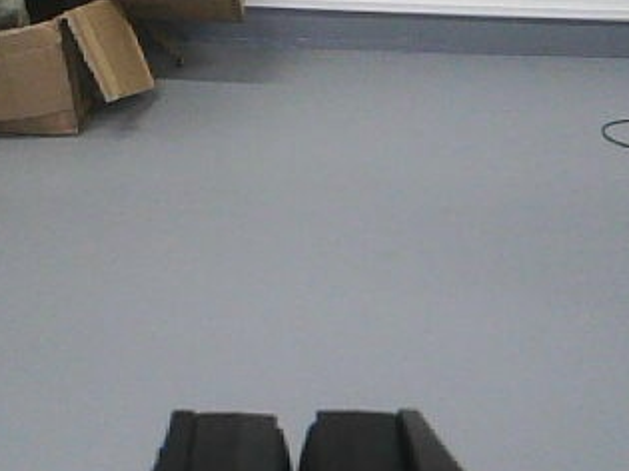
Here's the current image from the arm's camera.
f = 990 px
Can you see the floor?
Yep
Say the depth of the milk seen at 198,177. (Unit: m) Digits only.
Can't see any milk
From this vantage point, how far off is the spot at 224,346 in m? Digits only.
1.56
